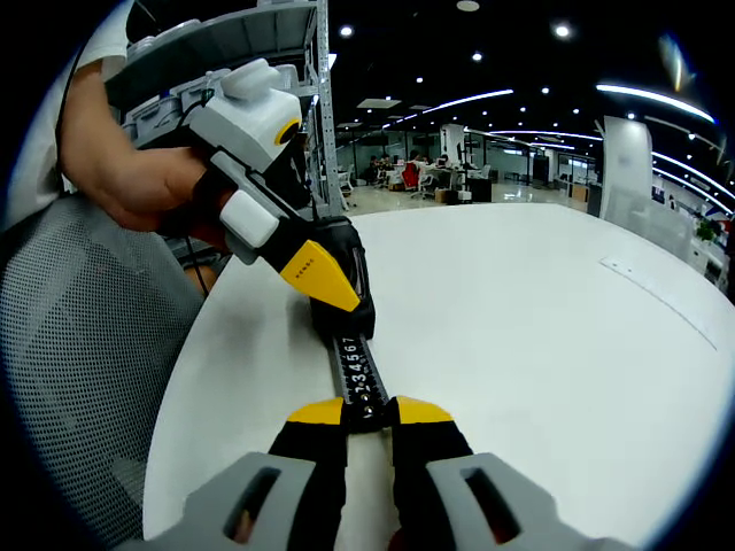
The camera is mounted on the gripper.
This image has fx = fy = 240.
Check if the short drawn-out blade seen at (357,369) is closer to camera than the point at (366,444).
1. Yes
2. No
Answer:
2
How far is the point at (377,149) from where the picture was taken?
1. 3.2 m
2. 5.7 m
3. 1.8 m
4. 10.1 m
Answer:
2
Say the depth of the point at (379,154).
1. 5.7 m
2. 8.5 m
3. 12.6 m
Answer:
1
